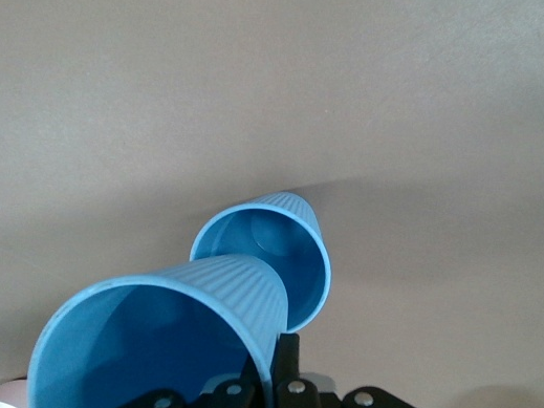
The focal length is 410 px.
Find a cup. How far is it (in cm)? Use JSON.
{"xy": [179, 326], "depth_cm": 20.5}
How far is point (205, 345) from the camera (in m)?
0.212
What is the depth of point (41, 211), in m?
0.355
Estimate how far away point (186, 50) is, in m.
0.311
